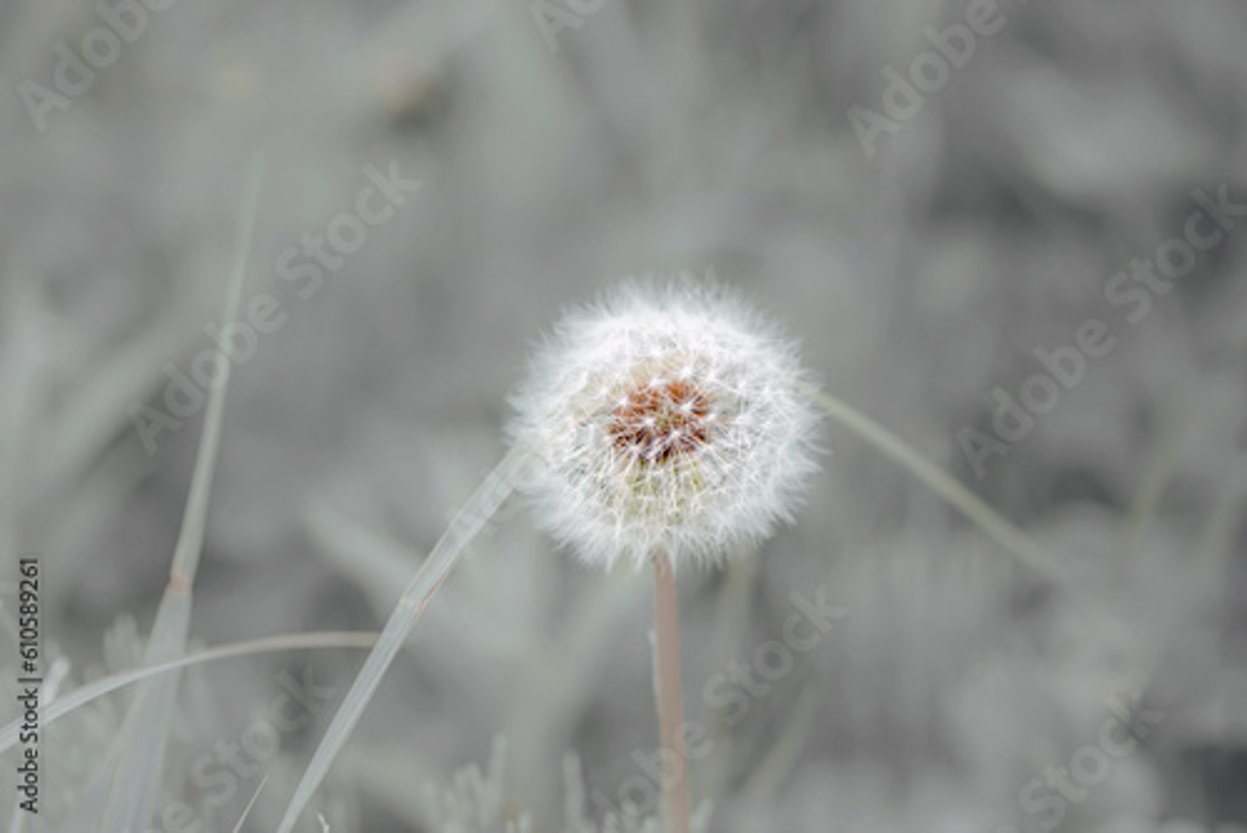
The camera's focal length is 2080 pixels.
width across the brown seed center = 14 millimetres
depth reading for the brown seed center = 291 millimetres
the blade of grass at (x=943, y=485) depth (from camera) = 329 millimetres
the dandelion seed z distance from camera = 291 millimetres
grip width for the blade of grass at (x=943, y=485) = 3 millimetres
